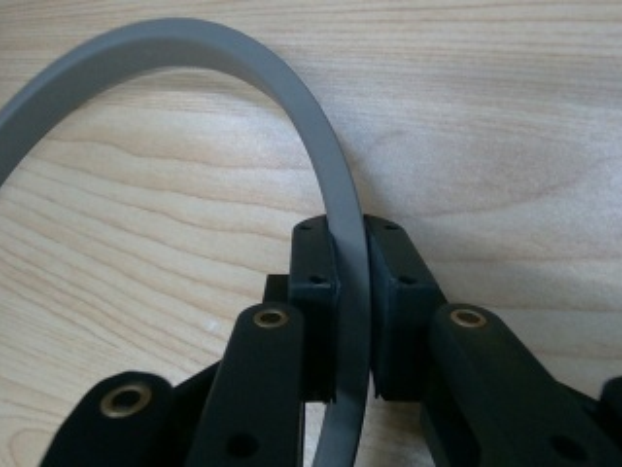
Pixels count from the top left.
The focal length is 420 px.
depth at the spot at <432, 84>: 12.0 cm.
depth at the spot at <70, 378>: 14.5 cm.
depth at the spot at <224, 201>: 13.8 cm.
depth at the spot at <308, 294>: 7.6 cm.
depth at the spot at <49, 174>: 17.8 cm.
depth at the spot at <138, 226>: 15.0 cm.
